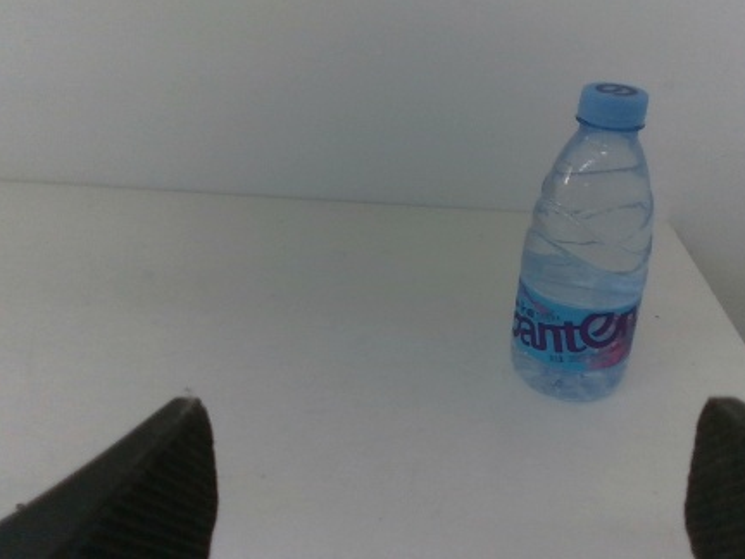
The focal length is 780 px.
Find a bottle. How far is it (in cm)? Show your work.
Position in the image: (590, 232)
Opposite edges: (562, 399), (614, 84)
Size in pixels = sqrt((614 - 562)^2 + (399 - 84)^2) = 319 px
Real size: about 16.2 cm
Depth = focal length * real size / size in pixels = 780 * 16.2 / 319 = 39.6 cm
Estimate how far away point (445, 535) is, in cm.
33.0
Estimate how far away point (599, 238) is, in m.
0.37
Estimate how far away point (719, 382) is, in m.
0.44
